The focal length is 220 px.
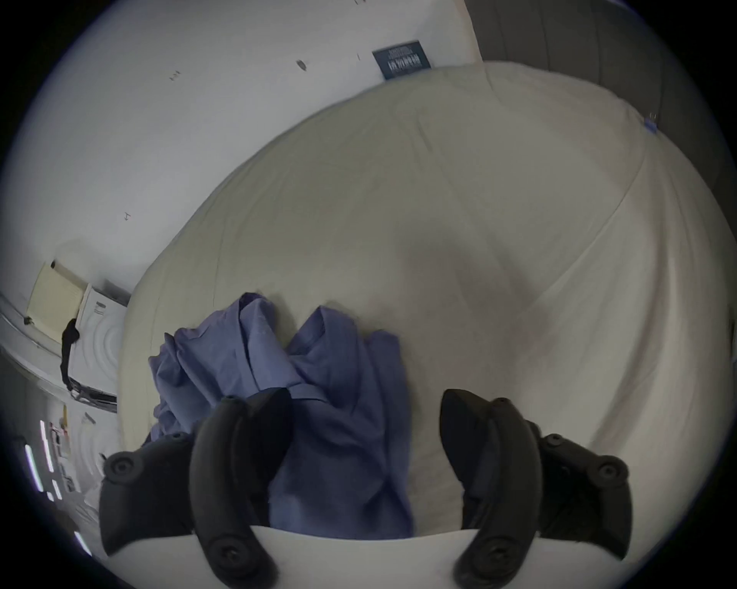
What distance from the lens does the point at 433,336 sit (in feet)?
0.43

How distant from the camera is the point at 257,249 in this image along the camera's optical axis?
0.828 feet

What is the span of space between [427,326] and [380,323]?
3.2cm

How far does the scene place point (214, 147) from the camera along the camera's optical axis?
0.53m

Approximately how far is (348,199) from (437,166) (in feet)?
0.32

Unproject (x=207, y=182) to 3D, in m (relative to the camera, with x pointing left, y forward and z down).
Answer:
(0.627, 0.620, -0.436)

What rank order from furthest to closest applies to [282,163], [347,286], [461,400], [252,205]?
[282,163] > [252,205] > [347,286] > [461,400]

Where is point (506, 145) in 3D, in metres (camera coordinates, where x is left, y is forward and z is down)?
(-0.147, 0.165, -0.159)

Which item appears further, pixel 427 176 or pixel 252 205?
pixel 252 205

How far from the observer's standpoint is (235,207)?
37.7 cm

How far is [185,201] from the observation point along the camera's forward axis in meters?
0.64

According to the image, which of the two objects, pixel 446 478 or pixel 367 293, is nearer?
pixel 446 478

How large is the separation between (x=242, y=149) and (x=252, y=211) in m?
0.53

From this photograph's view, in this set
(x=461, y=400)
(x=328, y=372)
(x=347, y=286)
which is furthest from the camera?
(x=347, y=286)

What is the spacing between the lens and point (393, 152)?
0.746 ft

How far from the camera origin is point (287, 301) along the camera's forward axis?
7.54 inches

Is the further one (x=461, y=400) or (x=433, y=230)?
(x=433, y=230)

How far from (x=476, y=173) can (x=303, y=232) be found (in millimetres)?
186

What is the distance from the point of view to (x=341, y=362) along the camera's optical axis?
144mm

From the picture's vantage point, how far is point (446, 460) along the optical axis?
0.10 m

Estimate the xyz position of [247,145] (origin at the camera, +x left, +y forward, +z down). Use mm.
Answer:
(430, 574, -530)

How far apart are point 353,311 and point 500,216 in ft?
0.44

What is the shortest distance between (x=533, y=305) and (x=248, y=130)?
2.877ft
